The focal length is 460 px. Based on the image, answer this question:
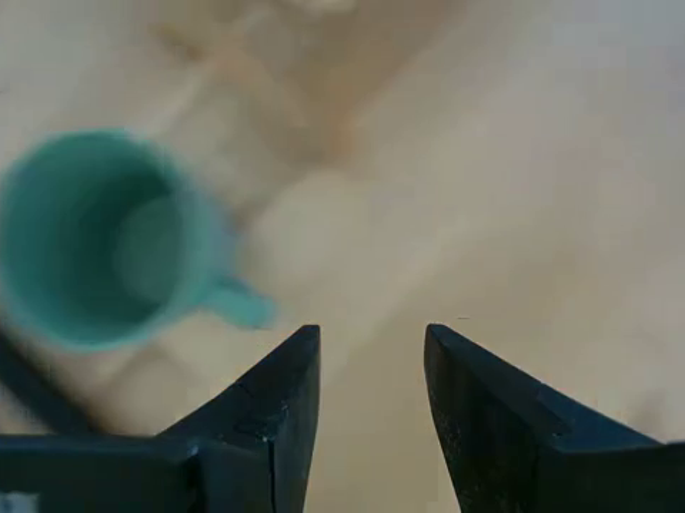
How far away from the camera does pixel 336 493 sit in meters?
0.270

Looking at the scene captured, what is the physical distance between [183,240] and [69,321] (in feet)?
0.293

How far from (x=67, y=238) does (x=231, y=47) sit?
0.482 feet

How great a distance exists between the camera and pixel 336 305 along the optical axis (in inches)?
10.81

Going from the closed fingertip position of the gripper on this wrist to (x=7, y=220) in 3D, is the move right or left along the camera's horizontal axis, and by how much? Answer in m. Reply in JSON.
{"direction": "left", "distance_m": 0.144}

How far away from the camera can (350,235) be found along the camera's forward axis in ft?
0.908

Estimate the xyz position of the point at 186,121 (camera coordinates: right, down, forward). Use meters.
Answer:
(-0.094, -0.081, 0.274)

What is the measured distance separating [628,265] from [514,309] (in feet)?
0.245

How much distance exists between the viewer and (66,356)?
0.266m

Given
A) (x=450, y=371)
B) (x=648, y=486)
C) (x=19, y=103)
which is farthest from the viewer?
(x=19, y=103)

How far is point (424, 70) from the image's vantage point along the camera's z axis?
11.16 inches

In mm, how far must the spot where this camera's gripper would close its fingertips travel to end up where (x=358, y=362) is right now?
170

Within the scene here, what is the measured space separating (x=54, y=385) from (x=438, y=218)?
0.249 meters

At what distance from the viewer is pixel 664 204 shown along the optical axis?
28.4 centimetres

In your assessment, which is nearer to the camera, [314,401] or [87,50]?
[314,401]

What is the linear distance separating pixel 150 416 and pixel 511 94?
0.954 ft

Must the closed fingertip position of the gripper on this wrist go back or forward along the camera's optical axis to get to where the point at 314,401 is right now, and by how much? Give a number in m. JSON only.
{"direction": "back", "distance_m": 0.020}

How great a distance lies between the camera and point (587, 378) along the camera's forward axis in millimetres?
278

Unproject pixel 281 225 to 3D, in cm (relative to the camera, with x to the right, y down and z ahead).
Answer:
(-3.6, -1.8, 27.6)

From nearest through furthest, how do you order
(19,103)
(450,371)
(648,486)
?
(648,486) < (450,371) < (19,103)

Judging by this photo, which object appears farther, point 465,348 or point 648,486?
point 465,348

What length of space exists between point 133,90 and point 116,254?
10.0 centimetres

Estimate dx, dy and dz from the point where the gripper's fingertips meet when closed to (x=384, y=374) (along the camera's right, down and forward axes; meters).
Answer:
(0.018, 0.049, 0.164)

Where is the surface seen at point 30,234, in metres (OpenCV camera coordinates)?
(-0.135, -0.010, 0.194)

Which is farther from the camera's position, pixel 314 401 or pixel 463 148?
pixel 463 148

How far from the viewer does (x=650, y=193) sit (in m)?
0.284

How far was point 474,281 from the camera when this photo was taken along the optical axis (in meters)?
0.278
